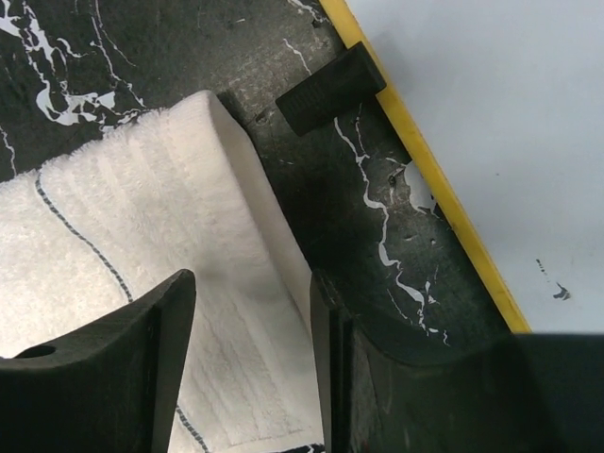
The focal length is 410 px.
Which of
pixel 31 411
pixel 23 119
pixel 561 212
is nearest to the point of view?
pixel 31 411

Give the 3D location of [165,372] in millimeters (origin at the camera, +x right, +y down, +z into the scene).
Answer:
(-33, 36, 97)

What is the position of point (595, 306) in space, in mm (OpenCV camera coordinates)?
(83, 23, 120)

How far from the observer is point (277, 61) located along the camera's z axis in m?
0.140

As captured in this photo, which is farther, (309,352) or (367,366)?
(309,352)

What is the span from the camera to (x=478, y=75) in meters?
0.103

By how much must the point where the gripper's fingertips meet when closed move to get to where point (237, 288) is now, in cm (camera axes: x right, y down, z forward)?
(-0.6, 0.5, 0.5)

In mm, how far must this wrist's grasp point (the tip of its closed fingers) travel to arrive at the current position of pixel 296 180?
39

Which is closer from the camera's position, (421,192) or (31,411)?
(31,411)

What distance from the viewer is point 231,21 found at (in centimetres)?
13.6

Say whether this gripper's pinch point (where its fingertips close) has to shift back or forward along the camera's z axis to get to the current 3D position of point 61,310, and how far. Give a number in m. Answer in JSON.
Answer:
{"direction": "forward", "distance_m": 0.021}

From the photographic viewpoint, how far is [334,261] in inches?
6.35

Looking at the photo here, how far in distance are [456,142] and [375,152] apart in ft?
0.122

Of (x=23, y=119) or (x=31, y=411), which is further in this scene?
(x=23, y=119)

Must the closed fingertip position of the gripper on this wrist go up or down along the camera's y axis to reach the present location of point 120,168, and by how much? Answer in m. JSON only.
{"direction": "up", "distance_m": 0.038}

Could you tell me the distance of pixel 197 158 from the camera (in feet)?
0.414

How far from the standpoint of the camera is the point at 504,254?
0.126 m

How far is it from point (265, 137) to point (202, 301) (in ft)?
0.227

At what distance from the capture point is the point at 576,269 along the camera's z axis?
0.117 metres

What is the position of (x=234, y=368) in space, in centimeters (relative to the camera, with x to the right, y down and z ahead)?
(-2.9, 6.1, 17.2)

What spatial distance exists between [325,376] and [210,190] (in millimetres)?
67

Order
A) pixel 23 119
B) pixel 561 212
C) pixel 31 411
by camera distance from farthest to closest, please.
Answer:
pixel 23 119
pixel 561 212
pixel 31 411

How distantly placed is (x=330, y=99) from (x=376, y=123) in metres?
0.040

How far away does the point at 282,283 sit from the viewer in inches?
5.84

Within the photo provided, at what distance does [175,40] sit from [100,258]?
0.284 feet

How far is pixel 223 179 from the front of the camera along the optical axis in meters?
0.129

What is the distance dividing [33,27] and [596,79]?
17.0cm
